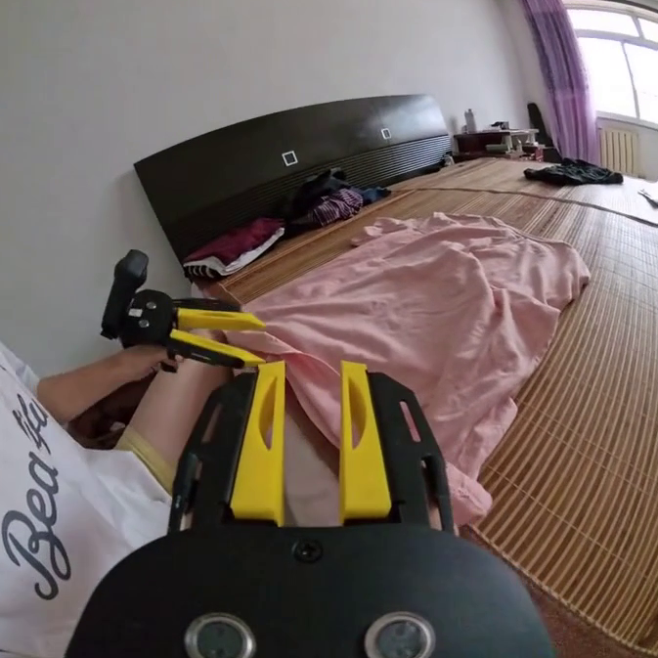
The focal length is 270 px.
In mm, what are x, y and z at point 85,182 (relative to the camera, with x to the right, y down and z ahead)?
(-1660, -1024, 1271)

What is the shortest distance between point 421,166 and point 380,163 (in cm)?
57.4

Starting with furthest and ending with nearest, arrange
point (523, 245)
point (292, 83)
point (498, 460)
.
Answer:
point (292, 83) > point (523, 245) > point (498, 460)

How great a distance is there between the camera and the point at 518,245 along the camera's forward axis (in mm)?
792

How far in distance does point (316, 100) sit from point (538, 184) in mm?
1868

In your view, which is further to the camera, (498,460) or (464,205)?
(464,205)

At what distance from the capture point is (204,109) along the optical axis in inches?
60.06

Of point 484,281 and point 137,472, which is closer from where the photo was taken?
point 137,472

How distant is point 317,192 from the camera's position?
1643 mm

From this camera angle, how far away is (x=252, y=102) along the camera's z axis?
5.503ft

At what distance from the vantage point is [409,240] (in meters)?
1.024

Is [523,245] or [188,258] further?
[188,258]

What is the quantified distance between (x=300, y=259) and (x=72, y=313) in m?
1.828

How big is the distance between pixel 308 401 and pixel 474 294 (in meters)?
0.478

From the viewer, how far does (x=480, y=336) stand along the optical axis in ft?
1.731

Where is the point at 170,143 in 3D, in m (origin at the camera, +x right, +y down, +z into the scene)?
(-1.110, -1.335, 1.505)

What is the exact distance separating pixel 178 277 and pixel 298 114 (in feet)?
5.241

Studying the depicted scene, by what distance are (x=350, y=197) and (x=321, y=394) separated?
1.464 metres

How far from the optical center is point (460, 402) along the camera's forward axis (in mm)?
433

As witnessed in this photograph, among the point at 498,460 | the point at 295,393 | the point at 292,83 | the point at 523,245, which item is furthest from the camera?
the point at 292,83

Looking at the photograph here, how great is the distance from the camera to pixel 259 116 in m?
1.677

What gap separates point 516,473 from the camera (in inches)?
12.76

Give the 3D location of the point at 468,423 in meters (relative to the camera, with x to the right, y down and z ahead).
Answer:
(0.227, 0.151, 0.401)
